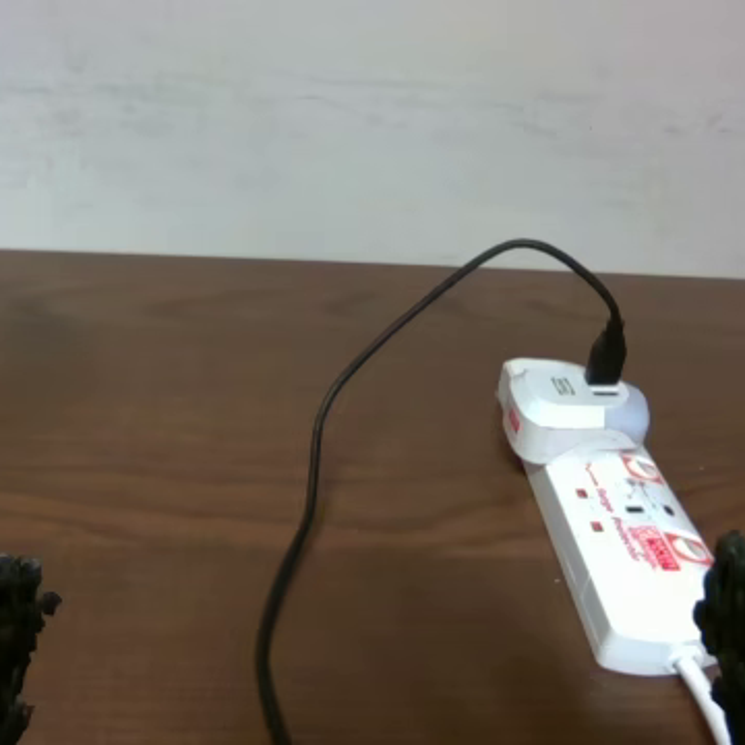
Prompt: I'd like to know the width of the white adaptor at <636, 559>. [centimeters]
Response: 6.3 centimeters.

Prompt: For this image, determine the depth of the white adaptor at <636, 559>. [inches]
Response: 11.4 inches.

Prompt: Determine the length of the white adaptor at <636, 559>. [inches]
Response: 6.4 inches.

